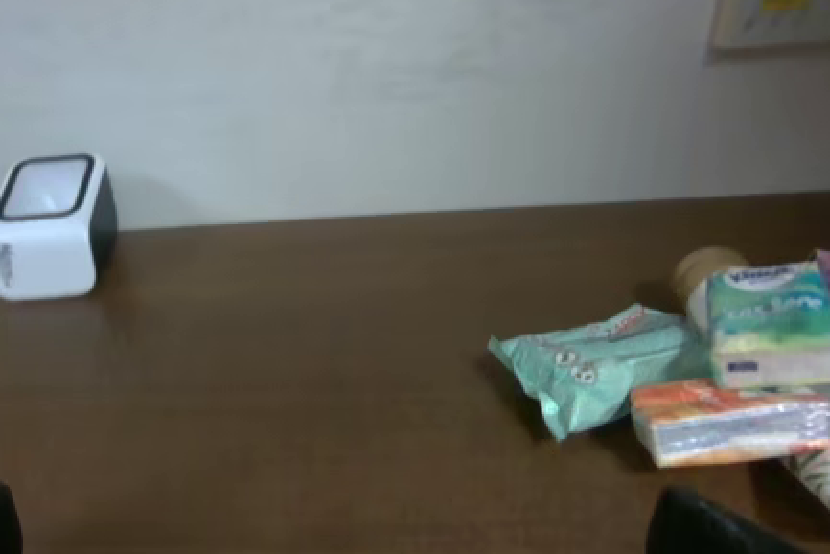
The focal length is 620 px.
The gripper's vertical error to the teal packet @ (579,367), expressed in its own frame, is 10.4cm down.
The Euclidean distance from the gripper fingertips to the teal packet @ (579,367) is 27.5cm.
